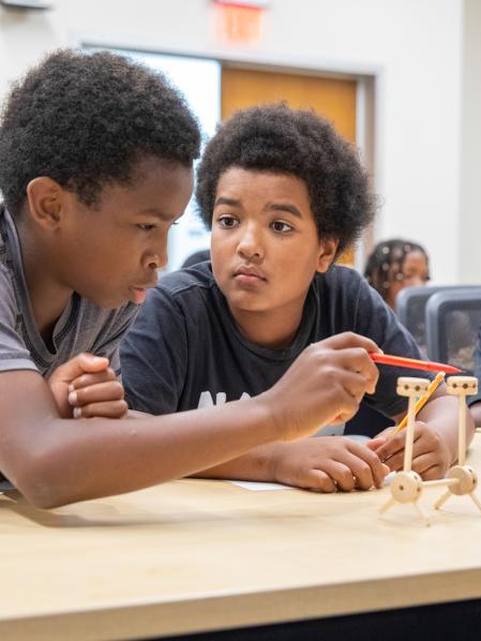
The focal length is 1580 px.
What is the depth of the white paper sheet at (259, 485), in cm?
198.5
